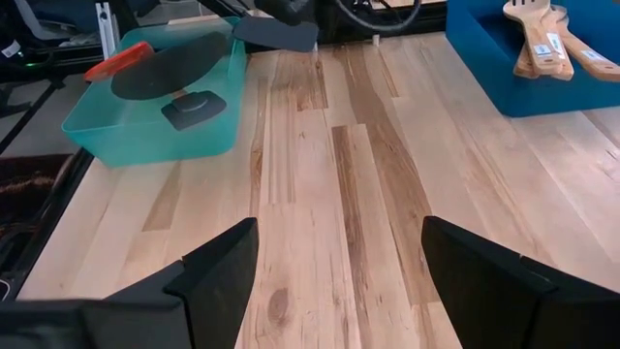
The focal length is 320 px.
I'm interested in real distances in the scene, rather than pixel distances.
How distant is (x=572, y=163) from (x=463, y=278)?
1.157 ft

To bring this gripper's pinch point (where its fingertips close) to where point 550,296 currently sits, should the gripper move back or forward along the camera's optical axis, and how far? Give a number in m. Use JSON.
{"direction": "back", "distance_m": 0.051}

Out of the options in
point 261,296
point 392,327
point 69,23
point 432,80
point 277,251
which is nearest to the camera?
point 392,327

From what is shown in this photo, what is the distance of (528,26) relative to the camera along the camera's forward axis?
41.2 cm

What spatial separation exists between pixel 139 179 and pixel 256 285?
21.1cm

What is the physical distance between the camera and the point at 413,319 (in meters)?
0.251

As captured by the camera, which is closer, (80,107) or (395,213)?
(395,213)

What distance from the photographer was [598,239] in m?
0.280

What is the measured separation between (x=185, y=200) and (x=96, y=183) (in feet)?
0.415

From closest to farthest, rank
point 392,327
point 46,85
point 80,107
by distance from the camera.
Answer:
point 392,327 < point 80,107 < point 46,85

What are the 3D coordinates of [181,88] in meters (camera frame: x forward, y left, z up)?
(0.372, 0.161, 0.101)

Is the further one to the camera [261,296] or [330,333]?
[261,296]

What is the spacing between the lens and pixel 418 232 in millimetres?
302

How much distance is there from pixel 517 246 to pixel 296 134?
0.887 ft

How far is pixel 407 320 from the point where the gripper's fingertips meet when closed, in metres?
0.184

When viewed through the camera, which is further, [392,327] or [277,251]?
[277,251]

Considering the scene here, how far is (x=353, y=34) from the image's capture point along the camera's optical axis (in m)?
0.538

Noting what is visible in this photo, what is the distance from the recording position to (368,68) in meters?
0.494

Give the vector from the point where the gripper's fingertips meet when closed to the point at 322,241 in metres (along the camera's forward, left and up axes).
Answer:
(0.196, 0.005, -0.048)

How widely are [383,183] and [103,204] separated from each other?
321 mm

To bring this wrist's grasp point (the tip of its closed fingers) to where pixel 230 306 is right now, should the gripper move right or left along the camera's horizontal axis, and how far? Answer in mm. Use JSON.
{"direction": "left", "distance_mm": 33}

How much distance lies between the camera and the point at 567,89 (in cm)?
35.8

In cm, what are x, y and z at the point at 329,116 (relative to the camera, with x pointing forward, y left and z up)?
(42.5, -1.8, 7.7)

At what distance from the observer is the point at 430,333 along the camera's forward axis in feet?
0.799

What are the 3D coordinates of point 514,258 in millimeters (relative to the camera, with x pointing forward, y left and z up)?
(74, -47, -20)

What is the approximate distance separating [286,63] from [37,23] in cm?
190.2

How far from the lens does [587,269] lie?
0.865 feet
